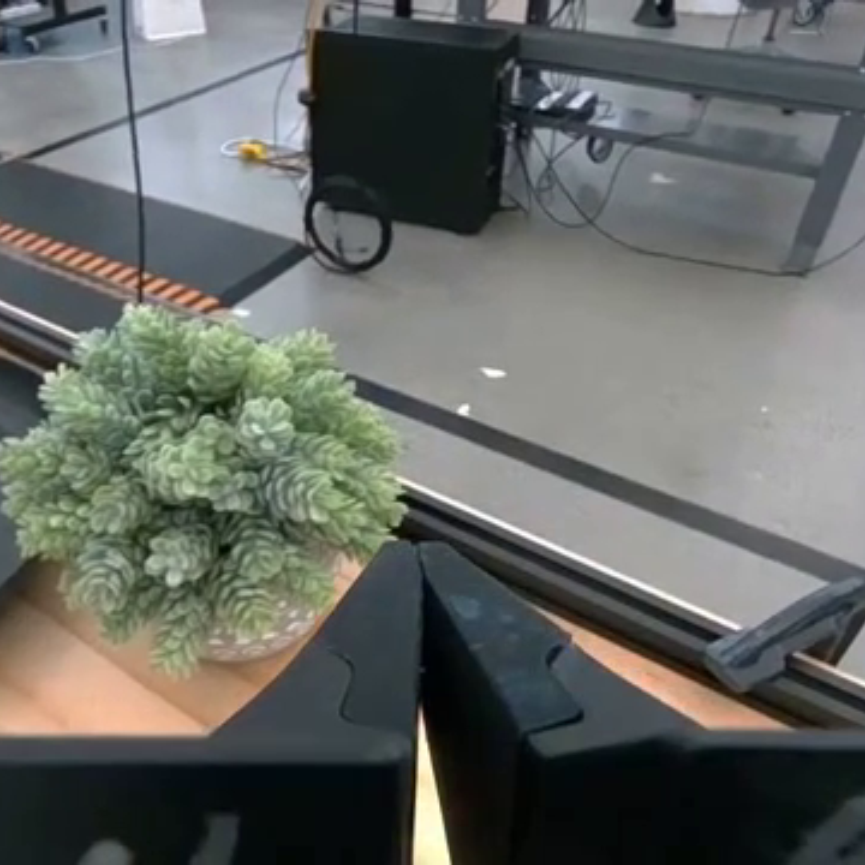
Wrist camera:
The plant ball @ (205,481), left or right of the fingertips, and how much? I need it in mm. Probably 57mm to the left.
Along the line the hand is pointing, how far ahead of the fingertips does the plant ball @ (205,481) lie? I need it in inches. 5.4in in the pointing direction.
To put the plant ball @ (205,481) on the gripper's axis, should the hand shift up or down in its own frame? Go down.
